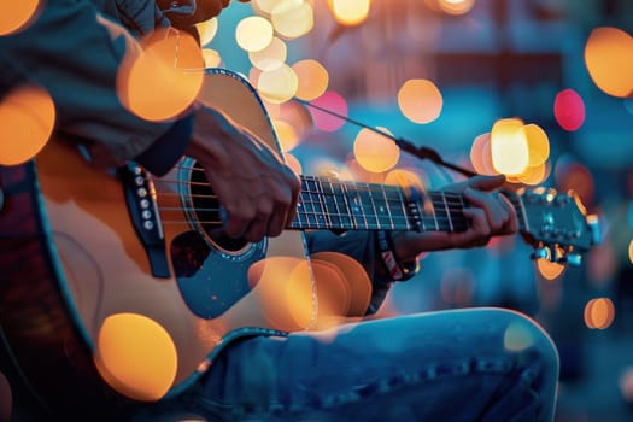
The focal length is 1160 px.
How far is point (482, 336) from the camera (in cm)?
139.9
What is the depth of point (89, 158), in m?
1.350
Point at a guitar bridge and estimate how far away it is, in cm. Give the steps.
Location: (145, 216)
Opposite edges: (129, 163), (164, 277)
Apparent size = sqrt((164 - 129)^2 + (277 - 163)^2) = 119 px
Actual size ≈ 14.3 cm
Depth = focal length * actual size / apparent size = 1160 * 14.3 / 119 = 139.4 cm
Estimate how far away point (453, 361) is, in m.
1.381
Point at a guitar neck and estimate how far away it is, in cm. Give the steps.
Location: (381, 207)
Opposite edges: (299, 203), (523, 217)
Apparent size = sqrt((523 - 299)^2 + (217 - 203)^2) = 224 px
Actual size ≈ 35.8 cm
Depth = focal length * actual size / apparent size = 1160 * 35.8 / 224 = 185.4 cm
